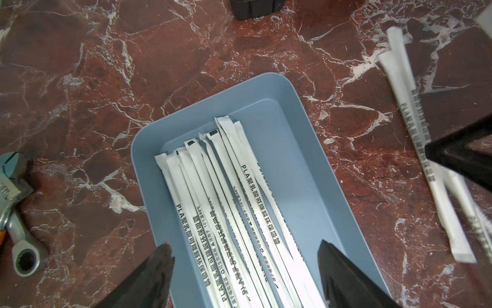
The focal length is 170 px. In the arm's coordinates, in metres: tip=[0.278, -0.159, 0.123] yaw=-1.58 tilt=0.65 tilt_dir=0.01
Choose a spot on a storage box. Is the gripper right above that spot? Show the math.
Storage box: pixel (306, 165)
Where the gripper would land: (247, 217)
Offset right in the image ~ 0.071 m
Offset up in the image ~ 0.056 m
Image right, in the arm's axes = (cos(yaw), sin(yaw)) = (cos(-1.58), sin(-1.58)) = (-0.009, -1.000)
Image up, in the arm's axes = (-sin(yaw), cos(yaw)) = (1.000, -0.009)
Move = offset right * image right + offset up * image up = 0.071 * (-0.009, -1.000) + 0.056 * (1.000, -0.009) = (0.055, -0.072) m
Target = tip + move = (0.278, -0.159) + (0.055, -0.072) = (0.333, -0.231) m
Distance to move = sqrt(0.055**2 + (-0.072)**2) = 0.091 m
Lined up (within 0.02 m)? 0.091 >= 0.02, so no
